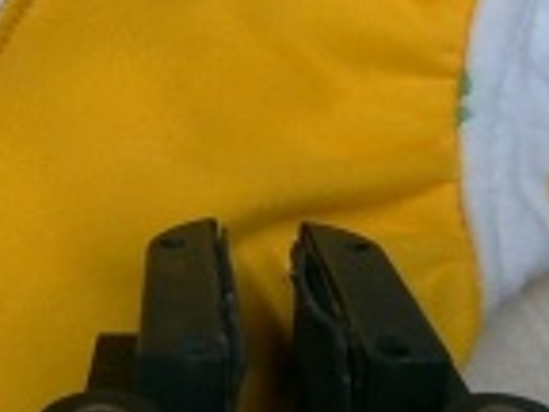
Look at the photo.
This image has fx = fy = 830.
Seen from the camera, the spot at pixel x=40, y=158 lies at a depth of 10.0 centimetres.
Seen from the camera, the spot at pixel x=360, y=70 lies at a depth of 11.5 centimetres.
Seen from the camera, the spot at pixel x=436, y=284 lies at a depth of 10.1 centimetres.
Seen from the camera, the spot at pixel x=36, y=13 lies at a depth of 10.3 centimetres.
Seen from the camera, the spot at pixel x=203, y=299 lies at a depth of 8.2 centimetres.
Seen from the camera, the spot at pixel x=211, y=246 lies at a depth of 9.3 centimetres.
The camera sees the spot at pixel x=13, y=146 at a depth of 9.9 centimetres.
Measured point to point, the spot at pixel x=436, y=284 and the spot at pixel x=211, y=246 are 2.8 centimetres apart.
